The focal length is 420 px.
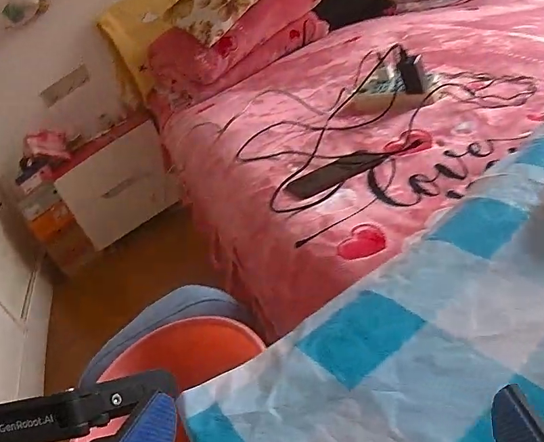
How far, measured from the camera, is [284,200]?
0.588m

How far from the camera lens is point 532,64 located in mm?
714

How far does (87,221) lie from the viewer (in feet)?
5.770

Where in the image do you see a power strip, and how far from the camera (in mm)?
(389,88), 783 mm

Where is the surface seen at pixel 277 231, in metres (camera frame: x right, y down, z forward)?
(0.007, 0.013, 0.541)

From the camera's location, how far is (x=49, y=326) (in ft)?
5.300

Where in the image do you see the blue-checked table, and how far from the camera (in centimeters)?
(402, 372), 18.4 centimeters

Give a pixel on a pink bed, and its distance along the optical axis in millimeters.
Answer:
[469,101], 658 millimeters

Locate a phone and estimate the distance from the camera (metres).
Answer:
(327, 176), 0.603 metres

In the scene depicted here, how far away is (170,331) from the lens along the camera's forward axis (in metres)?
0.401

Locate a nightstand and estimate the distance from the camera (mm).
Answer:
(105, 189), 1740 mm

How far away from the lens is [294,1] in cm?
154.4

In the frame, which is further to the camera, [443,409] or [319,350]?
[319,350]

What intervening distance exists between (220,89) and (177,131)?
0.299 m

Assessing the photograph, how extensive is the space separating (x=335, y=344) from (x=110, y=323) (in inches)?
55.11

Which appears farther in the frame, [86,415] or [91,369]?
[91,369]

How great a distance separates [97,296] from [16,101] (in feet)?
3.580

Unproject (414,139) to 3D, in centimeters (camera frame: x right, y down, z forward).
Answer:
(21.5, -13.0, 61.2)

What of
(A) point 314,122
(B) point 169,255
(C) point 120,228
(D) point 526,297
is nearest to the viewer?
(D) point 526,297

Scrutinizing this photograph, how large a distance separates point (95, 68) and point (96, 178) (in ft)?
1.993

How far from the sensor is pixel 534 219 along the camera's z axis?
232mm

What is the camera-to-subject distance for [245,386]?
22.2cm
